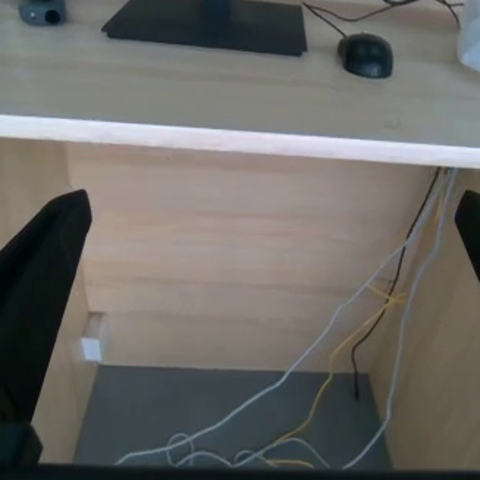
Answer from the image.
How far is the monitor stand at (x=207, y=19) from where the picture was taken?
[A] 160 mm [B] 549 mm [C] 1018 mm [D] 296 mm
[B]
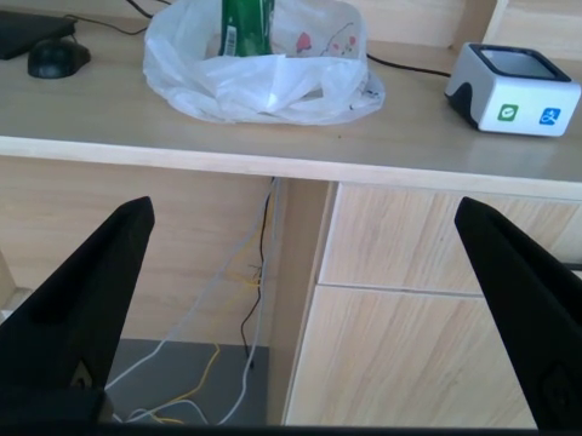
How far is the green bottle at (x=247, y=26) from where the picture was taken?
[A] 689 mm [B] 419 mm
[B]
